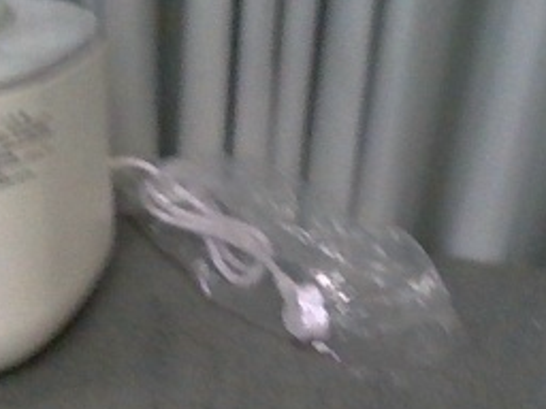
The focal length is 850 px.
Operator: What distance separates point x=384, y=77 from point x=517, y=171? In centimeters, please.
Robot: They're about 12.2 cm apart.
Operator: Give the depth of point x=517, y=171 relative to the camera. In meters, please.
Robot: 0.633 m or so.
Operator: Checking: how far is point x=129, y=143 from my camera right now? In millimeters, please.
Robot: It's about 646 mm away.
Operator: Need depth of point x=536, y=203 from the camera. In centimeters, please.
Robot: Around 65.3 cm.
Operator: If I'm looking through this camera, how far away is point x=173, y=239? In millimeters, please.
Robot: Depth: 608 mm.
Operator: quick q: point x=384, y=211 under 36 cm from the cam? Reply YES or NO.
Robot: NO.
